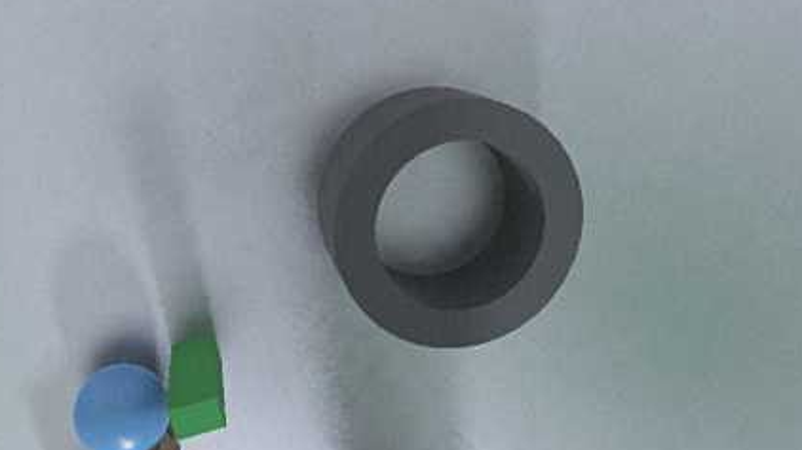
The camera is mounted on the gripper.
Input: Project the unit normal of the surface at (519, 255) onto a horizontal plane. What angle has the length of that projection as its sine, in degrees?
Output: 90
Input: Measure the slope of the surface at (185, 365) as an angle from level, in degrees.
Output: 90
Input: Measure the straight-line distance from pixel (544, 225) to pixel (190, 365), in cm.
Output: 16.8
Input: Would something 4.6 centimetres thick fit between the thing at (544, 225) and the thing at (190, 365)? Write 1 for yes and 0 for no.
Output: 1
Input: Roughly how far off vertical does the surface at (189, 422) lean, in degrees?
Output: 90
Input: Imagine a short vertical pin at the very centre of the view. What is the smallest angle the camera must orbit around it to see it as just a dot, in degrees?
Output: 21
